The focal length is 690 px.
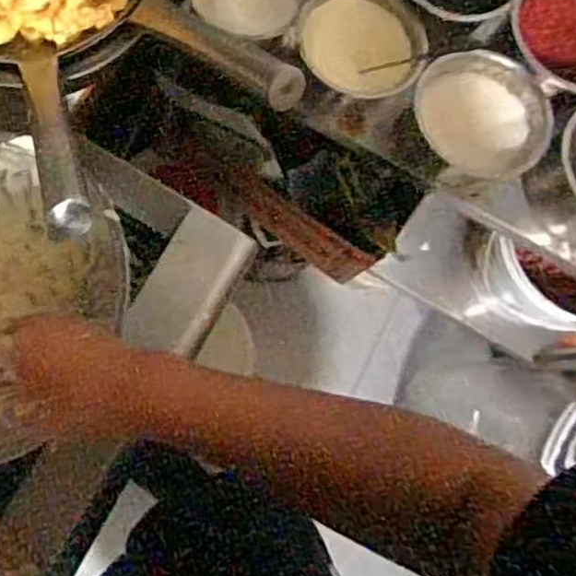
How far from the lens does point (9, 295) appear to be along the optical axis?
654mm

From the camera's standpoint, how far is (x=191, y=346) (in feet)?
2.243

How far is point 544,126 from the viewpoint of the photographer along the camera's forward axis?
2.458 feet

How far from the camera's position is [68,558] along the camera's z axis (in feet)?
2.084

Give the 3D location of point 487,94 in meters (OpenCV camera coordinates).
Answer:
(0.204, -0.208, 0.753)

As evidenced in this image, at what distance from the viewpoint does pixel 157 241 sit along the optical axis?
0.689 metres

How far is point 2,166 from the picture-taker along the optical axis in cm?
65.2

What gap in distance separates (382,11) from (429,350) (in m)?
0.833

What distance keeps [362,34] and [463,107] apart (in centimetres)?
12.7

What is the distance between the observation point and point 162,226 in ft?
2.256

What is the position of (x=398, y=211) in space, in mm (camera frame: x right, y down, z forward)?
(125, -99, 869)

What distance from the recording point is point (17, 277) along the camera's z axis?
0.660m

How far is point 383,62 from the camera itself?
725 millimetres

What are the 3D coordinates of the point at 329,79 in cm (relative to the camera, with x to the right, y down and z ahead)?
(4.2, -21.7, 71.0)
